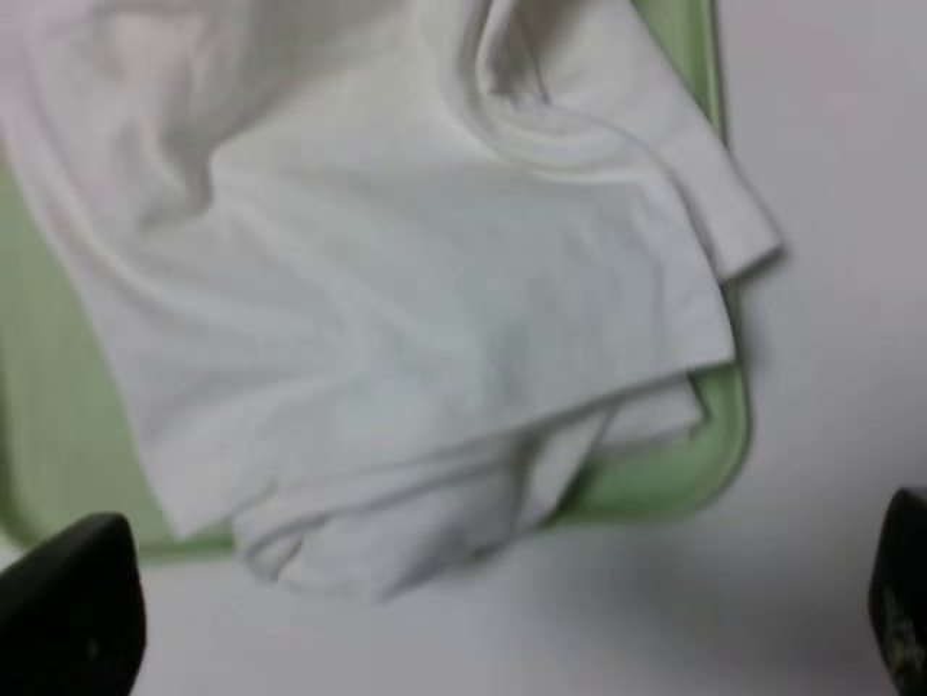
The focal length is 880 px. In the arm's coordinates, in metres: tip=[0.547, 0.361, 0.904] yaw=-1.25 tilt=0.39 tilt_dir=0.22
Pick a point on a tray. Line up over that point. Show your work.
Tray: at (681, 479)
Spot straight below the gripper: (464, 456)
Gap right in the image ≈ 0.074 m
Gap up in the image ≈ -0.015 m
Image right, in the arm's axes = (cos(yaw), sin(yaw)) = (cos(-1.25), sin(-1.25)) = (0.315, -0.949)
Image up, in the arm's axes = (-sin(yaw), cos(yaw)) = (0.949, 0.315)
Move = gap right * image right + gap up * image up = 0.074 * (0.315, -0.949) + (-0.015) * (0.949, 0.315) = (0.009, -0.075) m
New position = tip + move = (0.547, 0.361) + (0.009, -0.075) = (0.556, 0.286) m
Distance to move = sqrt(0.009^2 + (-0.075)^2) = 0.076 m
Lined up before moving (within 0.02 m)? 0.076 >= 0.02, so no
